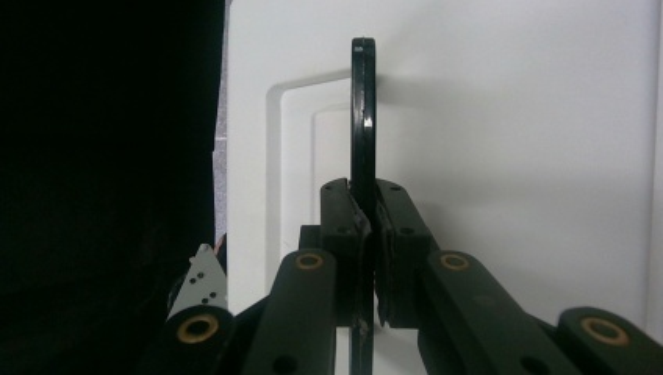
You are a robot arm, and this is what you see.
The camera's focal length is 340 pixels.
### Is point (174, 222) further back in the scene than point (66, 272)? Yes or no?
Yes.

### how far away is point (164, 60) from the camera in this shot
I need it in centimeters. Roughly is fine.
Approximately 101 centimetres.

### What is the Euclidean distance between point (100, 233) and point (174, 222) in centimeters? Roughly is fine.
Approximately 20 centimetres.

